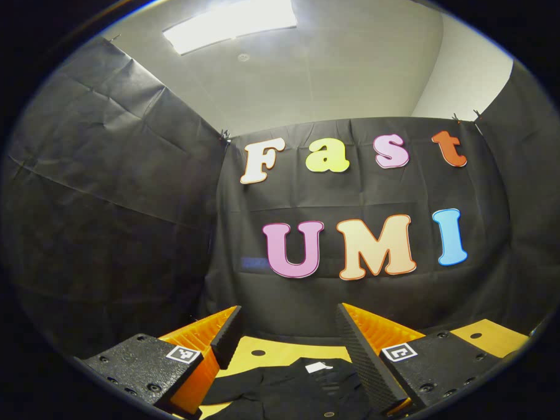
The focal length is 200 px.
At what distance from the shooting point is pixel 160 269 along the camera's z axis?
65.6cm

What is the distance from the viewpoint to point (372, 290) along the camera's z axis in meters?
0.693

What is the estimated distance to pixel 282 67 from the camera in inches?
57.45

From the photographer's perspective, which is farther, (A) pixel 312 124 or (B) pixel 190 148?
(A) pixel 312 124

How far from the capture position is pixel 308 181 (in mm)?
959

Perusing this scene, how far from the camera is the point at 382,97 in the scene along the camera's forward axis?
1555 mm

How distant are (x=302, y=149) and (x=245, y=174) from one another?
376 mm

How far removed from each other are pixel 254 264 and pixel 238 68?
2.075 meters

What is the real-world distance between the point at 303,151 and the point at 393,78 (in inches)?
58.64

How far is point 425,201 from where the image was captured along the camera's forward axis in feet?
2.278

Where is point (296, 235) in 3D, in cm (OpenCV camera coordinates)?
(7.5, 13.4, 90.0)

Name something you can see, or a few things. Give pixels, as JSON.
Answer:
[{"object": "black garment", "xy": [290, 395]}, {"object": "yellow worktop", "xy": [490, 336]}]

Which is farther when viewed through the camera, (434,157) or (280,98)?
(280,98)

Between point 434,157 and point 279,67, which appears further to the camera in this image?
point 279,67

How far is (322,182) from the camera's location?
0.926m

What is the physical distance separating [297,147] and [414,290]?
1.018 meters

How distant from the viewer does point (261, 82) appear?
5.570 ft

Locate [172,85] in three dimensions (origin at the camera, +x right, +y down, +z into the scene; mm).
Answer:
(-1340, -1729, 1653)
